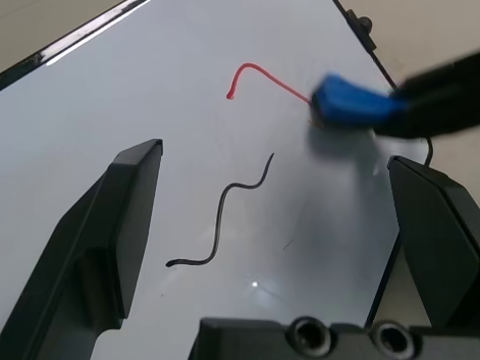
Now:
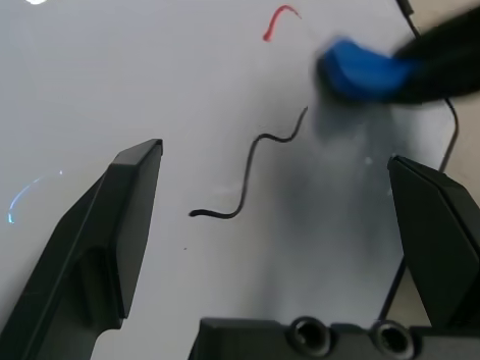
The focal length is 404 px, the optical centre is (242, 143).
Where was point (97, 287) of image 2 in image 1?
on the gripper
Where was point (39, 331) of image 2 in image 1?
on the gripper
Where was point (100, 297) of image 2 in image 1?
on the gripper
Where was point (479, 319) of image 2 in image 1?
on the gripper
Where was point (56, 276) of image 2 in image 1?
on the gripper
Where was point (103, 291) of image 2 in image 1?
on the gripper
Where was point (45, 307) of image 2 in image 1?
on the gripper
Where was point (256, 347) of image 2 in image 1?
on the gripper
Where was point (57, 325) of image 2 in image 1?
on the gripper
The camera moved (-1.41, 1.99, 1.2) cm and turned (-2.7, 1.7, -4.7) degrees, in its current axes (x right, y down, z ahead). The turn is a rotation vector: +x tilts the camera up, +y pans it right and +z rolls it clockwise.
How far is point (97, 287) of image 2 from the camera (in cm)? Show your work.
In image 1: it moves with the camera, so can't triangulate
Depth ≈ 8.2 cm
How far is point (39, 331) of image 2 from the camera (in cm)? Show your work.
In image 1: it moves with the camera, so can't triangulate
Depth ≈ 6.2 cm
